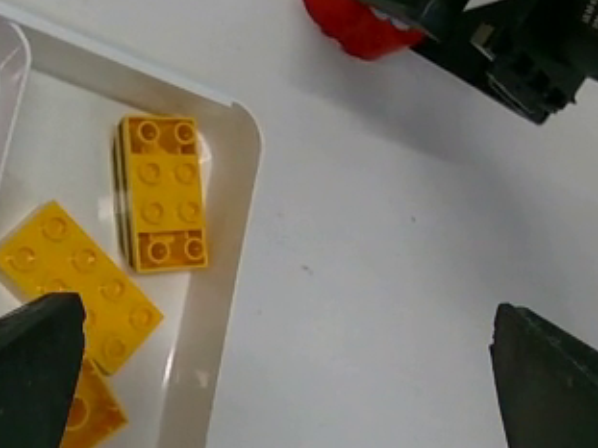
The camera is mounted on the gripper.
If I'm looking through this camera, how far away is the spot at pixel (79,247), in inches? approximately 11.2 in
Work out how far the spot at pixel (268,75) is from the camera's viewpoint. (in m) approximately 0.370 m
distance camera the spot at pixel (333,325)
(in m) approximately 0.377 m
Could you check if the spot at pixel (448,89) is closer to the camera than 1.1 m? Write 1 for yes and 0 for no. 1
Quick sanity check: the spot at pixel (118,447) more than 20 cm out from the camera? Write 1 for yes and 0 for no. 1
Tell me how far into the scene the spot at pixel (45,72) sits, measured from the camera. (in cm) approximately 30.2 cm
